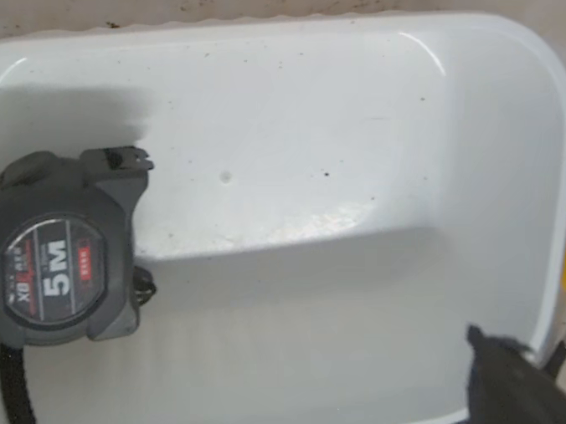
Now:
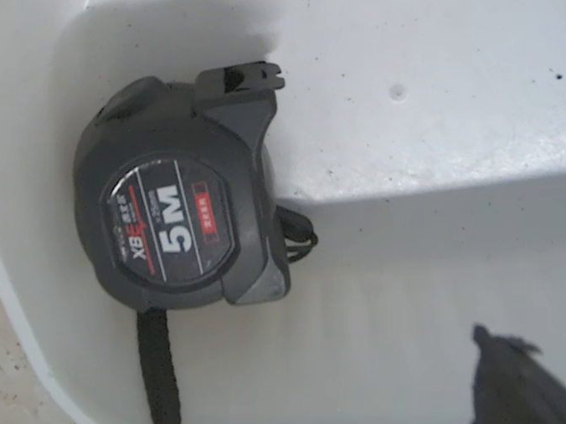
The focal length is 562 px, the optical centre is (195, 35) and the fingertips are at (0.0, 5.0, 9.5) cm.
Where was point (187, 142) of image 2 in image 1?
[79, 206]
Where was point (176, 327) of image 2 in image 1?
[31, 364]
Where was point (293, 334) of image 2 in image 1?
[129, 366]
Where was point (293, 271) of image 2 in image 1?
[141, 312]
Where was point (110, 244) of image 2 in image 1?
[1, 289]
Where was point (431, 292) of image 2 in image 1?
[235, 328]
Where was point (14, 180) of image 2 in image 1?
out of view
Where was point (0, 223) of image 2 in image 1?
out of view
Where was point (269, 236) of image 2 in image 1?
[129, 283]
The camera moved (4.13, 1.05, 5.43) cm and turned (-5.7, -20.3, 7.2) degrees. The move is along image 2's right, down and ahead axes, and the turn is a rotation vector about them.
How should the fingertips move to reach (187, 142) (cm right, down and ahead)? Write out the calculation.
Same point in image 1: (79, 206)
Lens distortion: small
Without the rotation = (79, 206) rotated by (5.7, 20.3, -7.2) degrees = (299, 146)
Shift in x = 299 − 187 = 112 px
Pixels from centre = 299 − 195 = 104 px
Depth = (focal length × move right − pixels from centre × move ahead) / shift = (562 × 4.13 − 104 × 5.43) / 112 = (2321.06 − 564.72) / 112 = 1756.34 / 112 = 15.7 cm
Right of the camera ≈ -0.2 cm
Down from the camera ≈ 2.8 cm
From the fingertips = (right, down, depth) − fingertips = (-0.2, 2.8, 15.7) − (0.0, 5.0, 9.5) = (-0.2, -2.2, 6.2) cm
Would the fingertips close on that exact spot? no
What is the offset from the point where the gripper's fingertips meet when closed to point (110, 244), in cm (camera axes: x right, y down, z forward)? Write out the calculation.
Same point in image 1: (1, 289)
Lens distortion: small
Without the rotation = (1, 289) rotated by (5.7, 20.3, -7.2) degrees = (237, 223)
Shift in x = 237 − 110 = 127 px
Pixels from centre = 237 − 195 = 42 px
Depth = (focal length × move right − pixels from centre × move ahead) / shift = (562 × 4.13 − 42 × 5.43) / 127 = (2321.06 − 228.06) / 127 = 2093 / 127 = 16.5 cm
Right of the camera ≈ -2.5 cm
Down from the camera ≈ 5.7 cm
From the fingertips = (right, down, depth) − fingertips = (-2.5, 5.7, 16.5) − (0.0, 5.0, 9.5) = (-2.5, 0.7, 7.0) cm
Would the fingertips close on that exact spot? no
